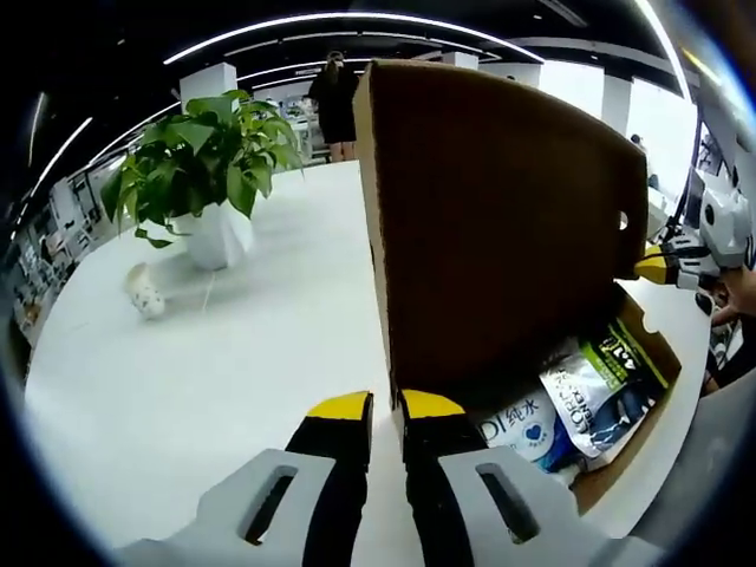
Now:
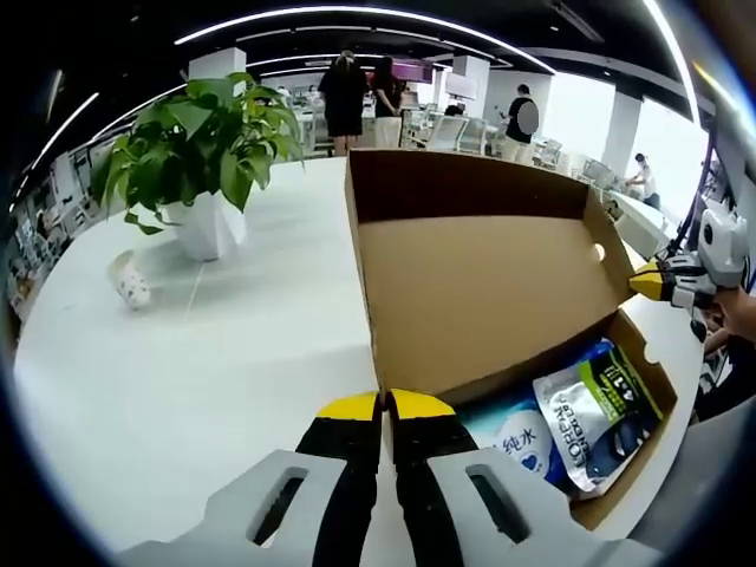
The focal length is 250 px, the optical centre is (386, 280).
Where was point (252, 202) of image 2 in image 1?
[257, 210]
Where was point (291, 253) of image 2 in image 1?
[297, 255]
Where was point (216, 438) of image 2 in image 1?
[235, 429]
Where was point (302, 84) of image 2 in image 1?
[294, 93]
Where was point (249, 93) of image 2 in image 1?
[246, 108]
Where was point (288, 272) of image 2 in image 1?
[296, 272]
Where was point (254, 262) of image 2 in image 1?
[263, 266]
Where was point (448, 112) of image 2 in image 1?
hidden
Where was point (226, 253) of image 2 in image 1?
[234, 260]
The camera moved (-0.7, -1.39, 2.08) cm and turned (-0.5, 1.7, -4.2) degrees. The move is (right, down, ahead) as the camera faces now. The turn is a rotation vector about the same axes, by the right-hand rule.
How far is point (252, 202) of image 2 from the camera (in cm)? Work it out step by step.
Match in image 1: (257, 210)
Lens distortion: too large to triangulate
Depth ≈ 53.2 cm
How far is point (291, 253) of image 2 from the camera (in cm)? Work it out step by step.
Match in image 1: (297, 255)
Lens distortion: small
With the camera's turn undone = (297, 255) rotated by (0.5, -1.7, 4.2) degrees = (291, 246)
Parallax in y = 246 - 253 = -7 px, too small to triangulate
Depth ≈ 38.3 cm
